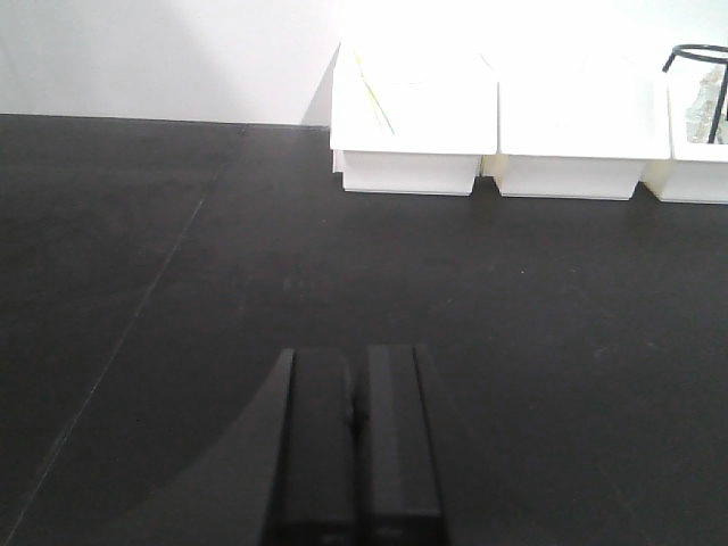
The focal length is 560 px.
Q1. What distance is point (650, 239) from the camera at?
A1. It's about 49.9 cm away.

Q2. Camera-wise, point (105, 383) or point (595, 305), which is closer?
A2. It's point (105, 383).

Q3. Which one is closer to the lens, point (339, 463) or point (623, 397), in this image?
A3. That's point (339, 463).

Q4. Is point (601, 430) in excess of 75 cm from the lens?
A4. No

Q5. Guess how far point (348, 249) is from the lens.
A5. Somewhere near 46.6 cm.

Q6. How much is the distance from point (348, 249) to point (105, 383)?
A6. 21.1 cm or so.

